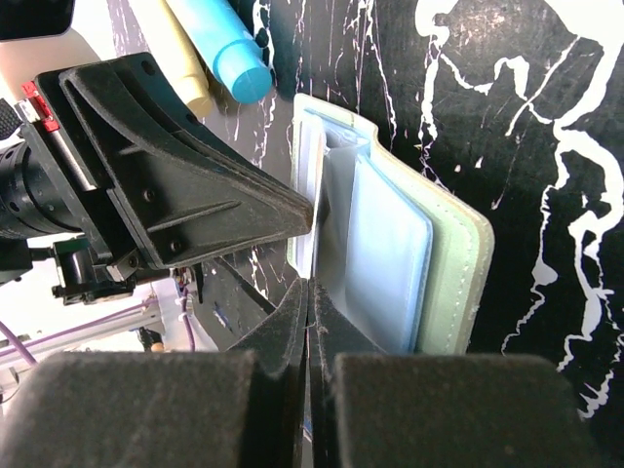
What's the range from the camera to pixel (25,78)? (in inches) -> Around 6.2 in.
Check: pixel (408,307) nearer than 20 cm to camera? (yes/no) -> Yes.
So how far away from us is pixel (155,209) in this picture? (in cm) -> Around 18.8 cm.
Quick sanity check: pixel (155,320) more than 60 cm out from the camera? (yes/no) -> Yes.
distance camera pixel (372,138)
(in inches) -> Around 6.1 in.
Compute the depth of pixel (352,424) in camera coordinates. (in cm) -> Around 3.0 cm.
